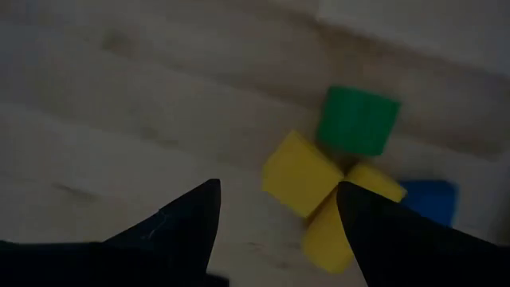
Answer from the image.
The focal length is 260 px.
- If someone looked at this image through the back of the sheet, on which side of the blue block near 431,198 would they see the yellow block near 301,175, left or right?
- right
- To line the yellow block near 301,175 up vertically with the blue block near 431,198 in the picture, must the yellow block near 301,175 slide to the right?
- yes
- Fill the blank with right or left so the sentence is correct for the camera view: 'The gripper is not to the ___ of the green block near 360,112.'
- right
